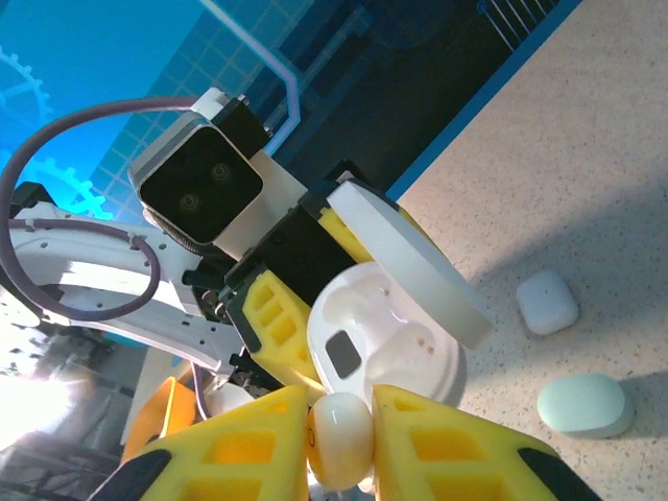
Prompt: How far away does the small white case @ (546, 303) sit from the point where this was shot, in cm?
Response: Around 35.7 cm

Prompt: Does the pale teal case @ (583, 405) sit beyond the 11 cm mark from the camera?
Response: Yes

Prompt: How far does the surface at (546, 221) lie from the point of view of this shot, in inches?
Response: Around 17.0 in

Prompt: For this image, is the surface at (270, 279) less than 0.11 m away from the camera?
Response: No

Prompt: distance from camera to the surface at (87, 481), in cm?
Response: Around 232.7 cm

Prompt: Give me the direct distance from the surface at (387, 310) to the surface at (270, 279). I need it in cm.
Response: Around 6.7 cm

